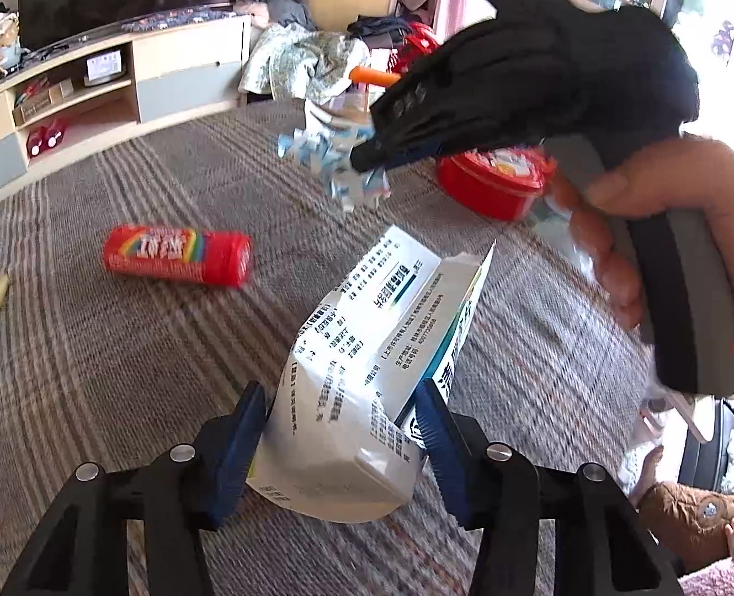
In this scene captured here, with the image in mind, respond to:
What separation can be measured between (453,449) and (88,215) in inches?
11.42

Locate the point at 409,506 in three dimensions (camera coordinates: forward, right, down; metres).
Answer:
(0.126, 0.020, 0.089)

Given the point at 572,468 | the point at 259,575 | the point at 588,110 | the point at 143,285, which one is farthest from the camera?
the point at 143,285

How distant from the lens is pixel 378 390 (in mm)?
112

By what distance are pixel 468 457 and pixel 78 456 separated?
16.2 cm

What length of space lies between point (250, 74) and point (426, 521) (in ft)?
4.941

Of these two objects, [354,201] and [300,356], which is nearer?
[300,356]

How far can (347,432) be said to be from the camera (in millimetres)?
93

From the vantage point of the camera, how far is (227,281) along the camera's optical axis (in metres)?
0.174

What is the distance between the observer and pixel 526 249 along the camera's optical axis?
26.5cm

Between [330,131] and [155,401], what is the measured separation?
0.179m

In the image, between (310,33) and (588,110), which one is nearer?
(588,110)

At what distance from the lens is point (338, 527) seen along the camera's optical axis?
11.5 centimetres

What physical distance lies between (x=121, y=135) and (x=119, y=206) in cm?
117.8

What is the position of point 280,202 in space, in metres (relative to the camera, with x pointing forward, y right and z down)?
(0.241, -0.063, -0.072)

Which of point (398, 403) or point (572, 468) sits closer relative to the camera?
point (398, 403)

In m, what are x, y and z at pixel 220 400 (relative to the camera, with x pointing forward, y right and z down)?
(0.139, -0.066, 0.047)

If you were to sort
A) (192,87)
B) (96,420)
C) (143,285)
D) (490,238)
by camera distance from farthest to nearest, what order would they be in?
1. (192,87)
2. (490,238)
3. (143,285)
4. (96,420)

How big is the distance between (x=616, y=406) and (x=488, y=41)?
0.745 feet

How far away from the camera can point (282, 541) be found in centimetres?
10.6

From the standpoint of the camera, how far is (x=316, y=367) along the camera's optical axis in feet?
0.345

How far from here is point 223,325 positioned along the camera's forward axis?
165 mm

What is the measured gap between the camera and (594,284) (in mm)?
258
